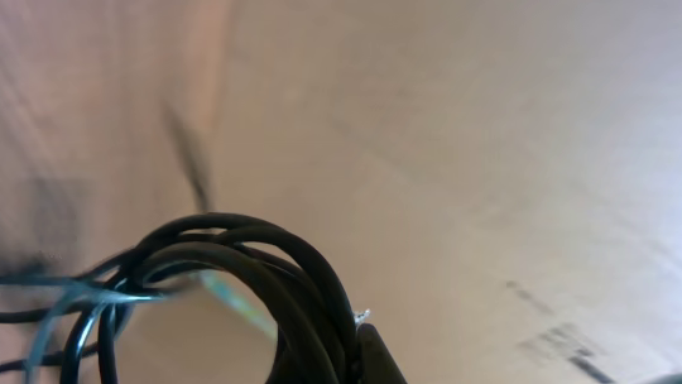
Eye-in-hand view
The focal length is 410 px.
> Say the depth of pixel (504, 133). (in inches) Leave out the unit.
17.7
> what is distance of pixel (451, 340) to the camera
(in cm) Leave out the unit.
73.5
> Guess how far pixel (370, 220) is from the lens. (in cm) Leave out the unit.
64.1
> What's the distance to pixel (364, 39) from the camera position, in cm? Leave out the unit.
45.9
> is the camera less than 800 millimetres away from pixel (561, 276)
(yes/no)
yes
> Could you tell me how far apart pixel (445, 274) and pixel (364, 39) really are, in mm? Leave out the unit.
374
